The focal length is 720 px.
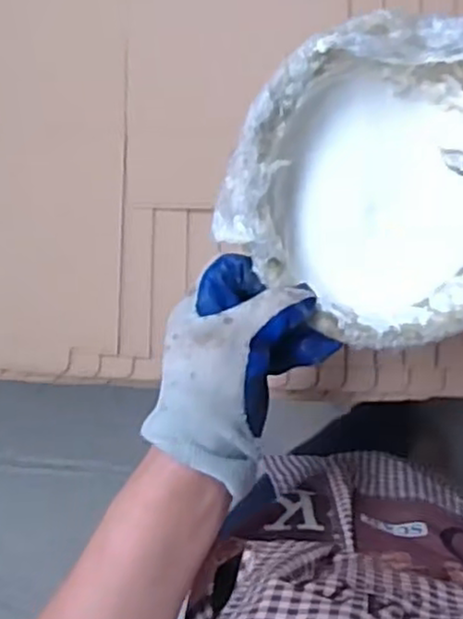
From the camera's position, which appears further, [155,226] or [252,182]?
[155,226]

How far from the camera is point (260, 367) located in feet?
1.29

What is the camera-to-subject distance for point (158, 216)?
64.0 cm

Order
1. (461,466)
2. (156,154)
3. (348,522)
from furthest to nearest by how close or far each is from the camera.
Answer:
(461,466) → (156,154) → (348,522)

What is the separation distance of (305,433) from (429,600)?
59.6 centimetres

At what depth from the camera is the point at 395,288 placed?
0.48 m

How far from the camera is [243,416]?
0.39 m

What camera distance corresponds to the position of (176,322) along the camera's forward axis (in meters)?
0.41

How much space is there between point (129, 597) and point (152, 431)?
0.323 feet

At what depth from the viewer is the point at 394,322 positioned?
0.46 metres

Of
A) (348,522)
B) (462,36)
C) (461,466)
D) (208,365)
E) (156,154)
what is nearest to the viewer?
(208,365)

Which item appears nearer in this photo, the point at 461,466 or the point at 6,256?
the point at 6,256

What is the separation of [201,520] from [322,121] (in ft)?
0.86

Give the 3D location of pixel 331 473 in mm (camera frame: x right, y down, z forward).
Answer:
(92, 151, 651)

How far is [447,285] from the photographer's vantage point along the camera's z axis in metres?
0.48

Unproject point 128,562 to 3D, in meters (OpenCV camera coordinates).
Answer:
(-0.058, 0.143, 0.395)

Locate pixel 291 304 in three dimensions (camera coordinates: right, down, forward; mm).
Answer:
(33, -2, 401)

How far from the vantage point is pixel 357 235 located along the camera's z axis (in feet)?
1.57

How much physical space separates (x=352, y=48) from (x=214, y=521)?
0.930 feet

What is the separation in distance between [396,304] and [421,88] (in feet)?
0.46

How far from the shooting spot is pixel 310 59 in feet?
1.39

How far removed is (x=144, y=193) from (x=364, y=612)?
0.42m

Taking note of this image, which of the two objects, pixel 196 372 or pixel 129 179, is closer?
pixel 196 372
